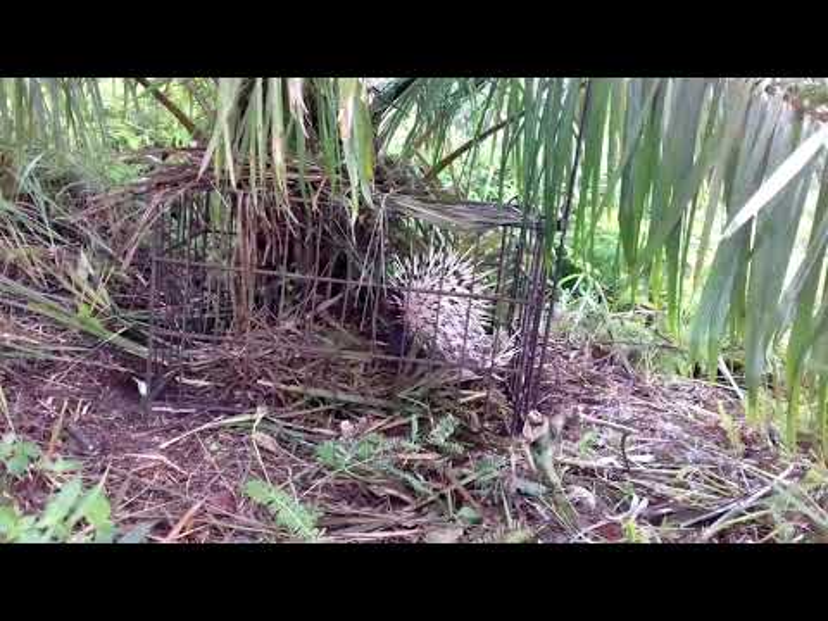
**Is the small plant at 285,509 or the wire cage trap the nearer one?**
the small plant

**how far is point 727,154 from the porcupine at 449,311 in real life
No need to be exact.**
about 119 centimeters

**Camera-to-porcupine range? No need to be exact.**
about 306 centimeters

